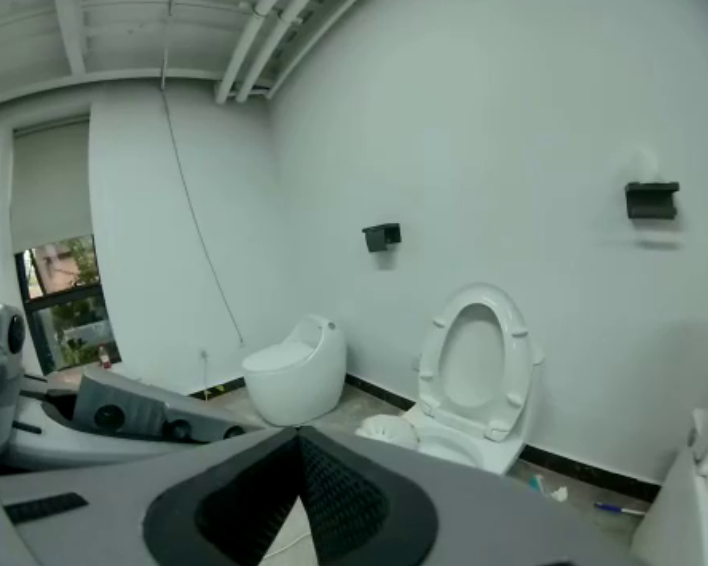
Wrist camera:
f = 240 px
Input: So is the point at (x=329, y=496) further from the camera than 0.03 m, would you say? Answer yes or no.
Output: Yes.
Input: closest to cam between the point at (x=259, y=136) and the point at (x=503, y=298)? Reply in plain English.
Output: Of the point at (x=259, y=136) and the point at (x=503, y=298), the shallower in depth is the point at (x=503, y=298).
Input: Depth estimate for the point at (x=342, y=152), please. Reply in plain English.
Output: The point at (x=342, y=152) lies at roughly 1.48 m from the camera.
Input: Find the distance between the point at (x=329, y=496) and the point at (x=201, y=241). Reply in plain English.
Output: Measured in 3D, the distance from the point at (x=329, y=496) to the point at (x=201, y=241) is 2.02 m.
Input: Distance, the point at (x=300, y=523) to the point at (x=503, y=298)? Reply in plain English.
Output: Straight-line distance, the point at (x=300, y=523) to the point at (x=503, y=298): 1.08 m.
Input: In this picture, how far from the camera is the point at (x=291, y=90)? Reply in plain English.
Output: Looking through the camera, the point at (x=291, y=90) is about 1.73 m away.
